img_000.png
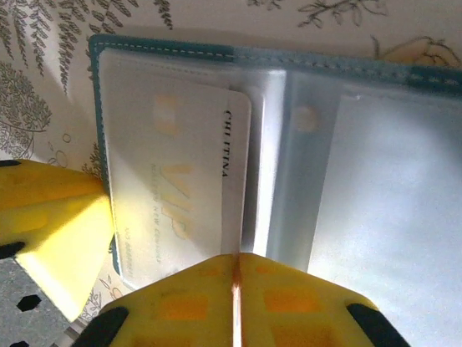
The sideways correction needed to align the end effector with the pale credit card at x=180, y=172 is 0.6 inches left.
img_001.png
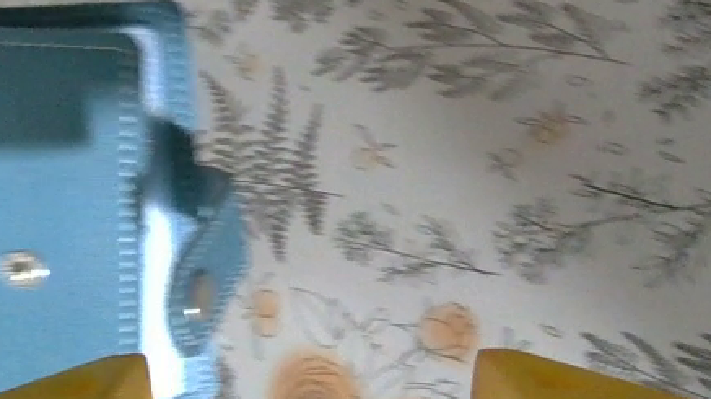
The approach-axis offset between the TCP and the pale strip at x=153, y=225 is 1.8 inches.
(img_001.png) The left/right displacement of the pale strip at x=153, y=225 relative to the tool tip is 1.3 inches left.
